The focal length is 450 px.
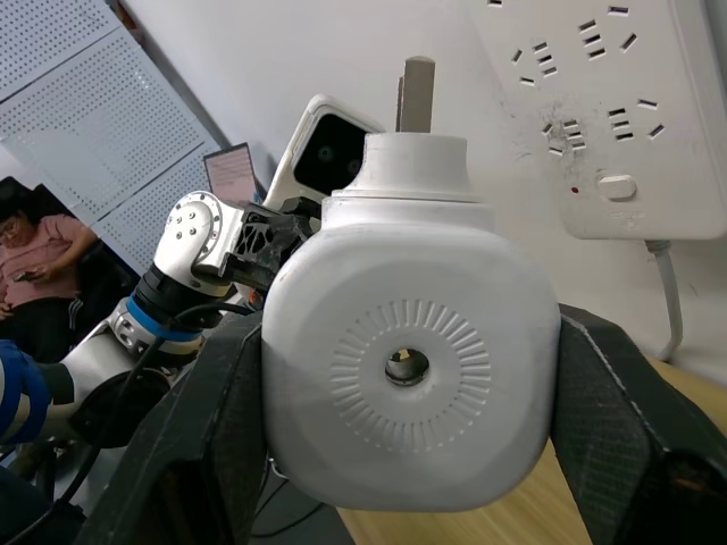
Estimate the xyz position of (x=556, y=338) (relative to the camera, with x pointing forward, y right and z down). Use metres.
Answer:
(0.084, 0.036, 0.013)

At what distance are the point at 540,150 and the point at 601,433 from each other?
9.47 inches

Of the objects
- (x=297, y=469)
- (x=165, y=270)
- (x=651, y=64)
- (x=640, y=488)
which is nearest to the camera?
(x=640, y=488)

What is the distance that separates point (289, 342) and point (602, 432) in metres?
0.053

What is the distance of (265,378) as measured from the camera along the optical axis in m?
0.083

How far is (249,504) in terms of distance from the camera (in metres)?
0.074

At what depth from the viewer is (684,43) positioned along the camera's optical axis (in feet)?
0.635

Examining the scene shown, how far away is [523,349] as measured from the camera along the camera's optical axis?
0.267ft

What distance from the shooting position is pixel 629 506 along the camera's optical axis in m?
0.062

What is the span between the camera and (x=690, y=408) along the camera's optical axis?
0.062 metres

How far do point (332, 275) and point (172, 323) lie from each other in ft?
0.860

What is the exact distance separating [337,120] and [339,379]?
169 mm

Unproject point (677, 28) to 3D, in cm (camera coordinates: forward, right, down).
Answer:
(19.2, 13.6, -10.5)

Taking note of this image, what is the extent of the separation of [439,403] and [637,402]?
3.3 cm

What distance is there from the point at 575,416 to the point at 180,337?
0.294 m

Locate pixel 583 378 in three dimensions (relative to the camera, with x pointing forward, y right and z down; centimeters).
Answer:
(7.6, 3.7, 1.8)

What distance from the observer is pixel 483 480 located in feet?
0.278

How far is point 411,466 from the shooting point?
0.277 ft

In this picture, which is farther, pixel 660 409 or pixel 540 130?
pixel 540 130

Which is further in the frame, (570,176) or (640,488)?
(570,176)

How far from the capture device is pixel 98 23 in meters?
1.166

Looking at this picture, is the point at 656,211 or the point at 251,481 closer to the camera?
the point at 251,481

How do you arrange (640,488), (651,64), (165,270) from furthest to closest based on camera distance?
(165,270) → (651,64) → (640,488)
